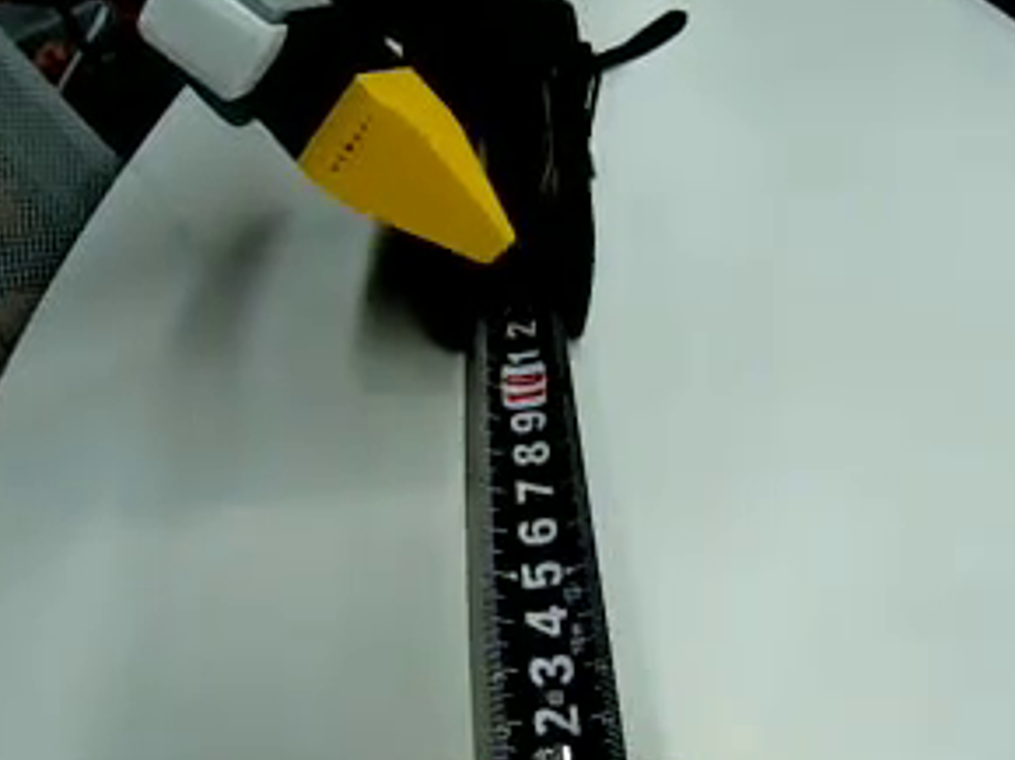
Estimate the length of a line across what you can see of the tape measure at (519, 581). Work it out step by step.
Real size ≈ 2.3 cm
Endpoints: (472, 589), (597, 570)
Size in pixels = √((597 - 472)² + (589 - 570)²) = 126 px
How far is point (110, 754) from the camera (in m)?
0.130
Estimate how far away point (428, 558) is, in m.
0.162
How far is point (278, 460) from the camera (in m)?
0.182
